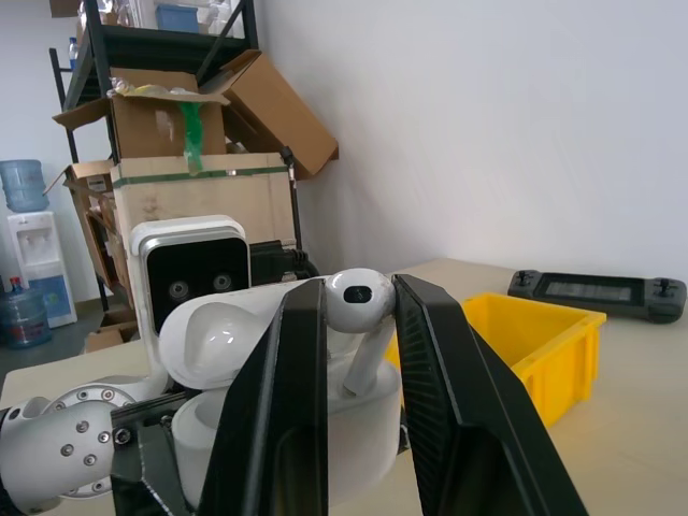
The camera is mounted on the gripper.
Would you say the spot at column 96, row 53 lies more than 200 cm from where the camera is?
No.

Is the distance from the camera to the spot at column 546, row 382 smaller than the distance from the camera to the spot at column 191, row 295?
No.

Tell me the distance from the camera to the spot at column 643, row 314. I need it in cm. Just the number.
53.0

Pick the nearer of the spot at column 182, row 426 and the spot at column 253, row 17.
spot at column 182, row 426

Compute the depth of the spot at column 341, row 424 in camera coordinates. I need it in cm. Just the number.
10.3

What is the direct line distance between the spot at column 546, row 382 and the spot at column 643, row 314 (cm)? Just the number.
31.6

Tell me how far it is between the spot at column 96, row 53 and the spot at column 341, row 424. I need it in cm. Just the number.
117.3

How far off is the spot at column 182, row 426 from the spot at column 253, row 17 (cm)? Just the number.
135.1

